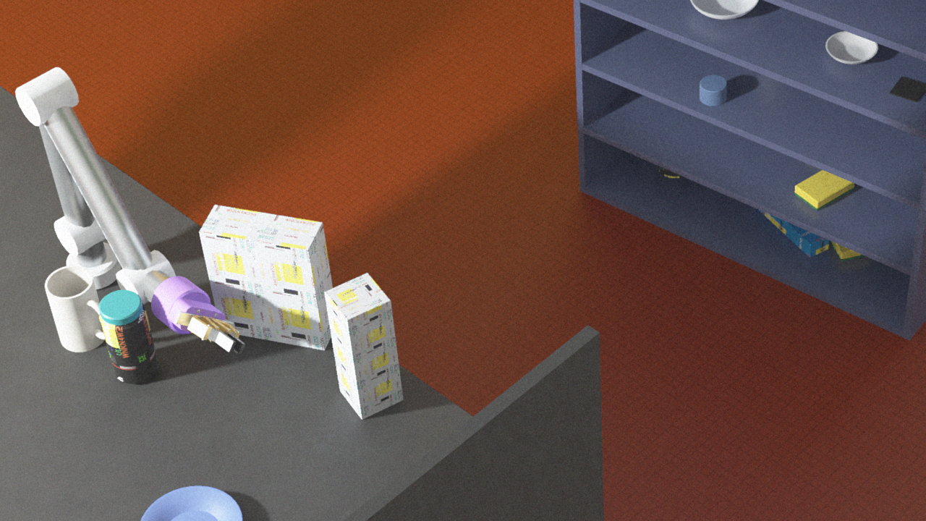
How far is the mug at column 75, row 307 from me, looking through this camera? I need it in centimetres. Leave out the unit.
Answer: 290
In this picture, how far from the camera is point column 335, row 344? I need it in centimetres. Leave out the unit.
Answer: 279
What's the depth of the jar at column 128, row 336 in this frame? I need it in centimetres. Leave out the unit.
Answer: 283
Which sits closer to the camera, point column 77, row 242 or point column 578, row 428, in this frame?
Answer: point column 578, row 428
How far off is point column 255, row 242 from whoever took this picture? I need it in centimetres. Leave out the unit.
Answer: 281
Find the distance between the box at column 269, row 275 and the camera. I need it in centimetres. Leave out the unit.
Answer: 285
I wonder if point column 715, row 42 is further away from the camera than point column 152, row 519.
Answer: yes
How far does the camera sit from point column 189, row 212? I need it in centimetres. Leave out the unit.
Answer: 448
